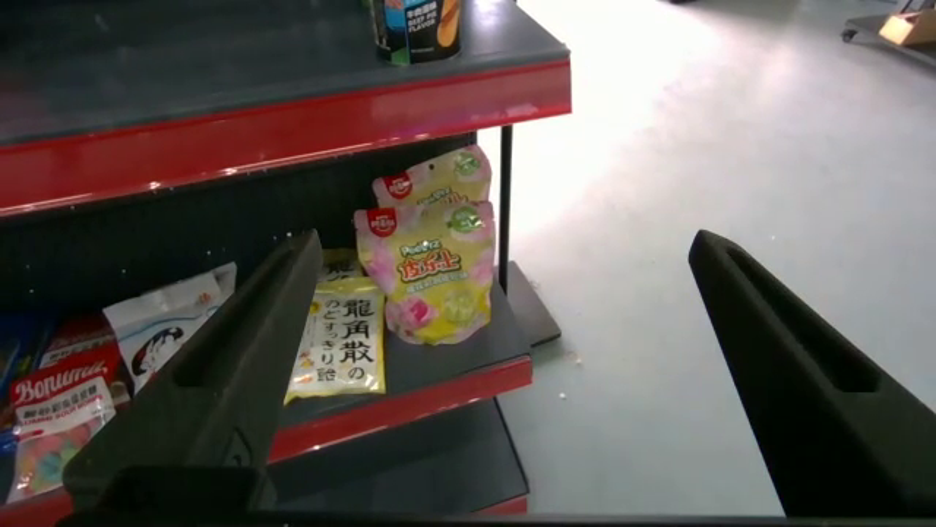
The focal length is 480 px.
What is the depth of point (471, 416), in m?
1.076
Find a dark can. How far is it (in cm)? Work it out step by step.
Pixel: (417, 31)
Edges: (375, 32), (458, 32)
Size in pixels = 458 − 375 = 83 px
Real size ≈ 6.1 cm
Depth = focal length × real size ÷ size in pixels = 480 × 6.1 ÷ 83 = 35.3 cm
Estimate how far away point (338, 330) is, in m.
0.699
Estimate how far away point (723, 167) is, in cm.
190.2
